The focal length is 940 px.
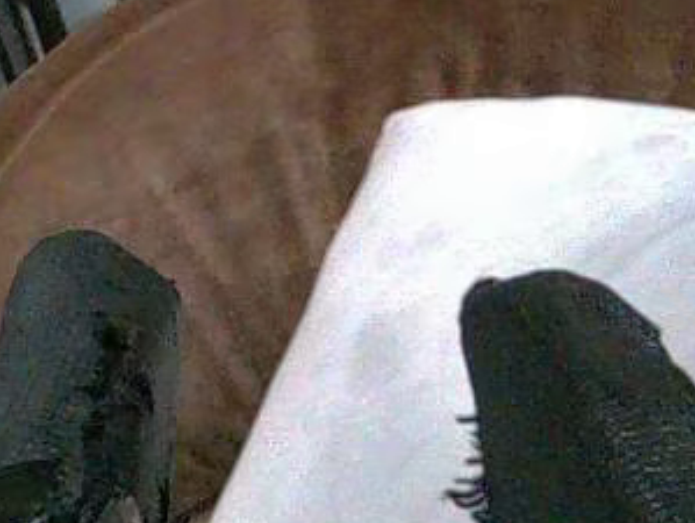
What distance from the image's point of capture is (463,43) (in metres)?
0.550

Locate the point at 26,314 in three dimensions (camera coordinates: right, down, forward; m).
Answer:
(-0.027, 0.005, 0.077)

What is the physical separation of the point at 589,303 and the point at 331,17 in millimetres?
513

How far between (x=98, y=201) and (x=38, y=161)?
0.044 m

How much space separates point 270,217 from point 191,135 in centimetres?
7.0

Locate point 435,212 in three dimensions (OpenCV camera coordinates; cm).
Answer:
(3.3, -1.9, 36.7)

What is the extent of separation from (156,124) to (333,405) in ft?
0.952

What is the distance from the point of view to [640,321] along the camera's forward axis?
0.277ft

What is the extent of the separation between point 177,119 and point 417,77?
14.7cm

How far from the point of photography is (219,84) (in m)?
0.575

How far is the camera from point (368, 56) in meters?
0.569

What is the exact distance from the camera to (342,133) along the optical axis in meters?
0.577

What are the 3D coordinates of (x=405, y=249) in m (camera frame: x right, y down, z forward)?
(0.021, -0.005, 0.362)

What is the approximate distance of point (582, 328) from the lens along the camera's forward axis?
0.272ft

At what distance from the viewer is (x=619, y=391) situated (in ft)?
0.244

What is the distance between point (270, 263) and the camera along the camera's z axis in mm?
594

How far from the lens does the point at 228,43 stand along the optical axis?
0.579 metres

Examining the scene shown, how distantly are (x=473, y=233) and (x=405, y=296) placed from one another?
3.3 centimetres
